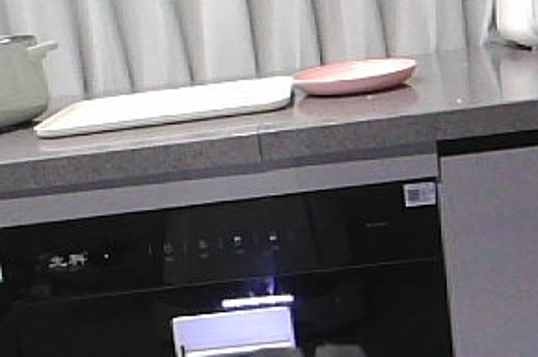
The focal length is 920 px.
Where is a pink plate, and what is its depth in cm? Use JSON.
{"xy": [382, 69], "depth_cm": 149.2}
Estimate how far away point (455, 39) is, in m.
1.787
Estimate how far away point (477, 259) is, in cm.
123.2
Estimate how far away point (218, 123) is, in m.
1.285
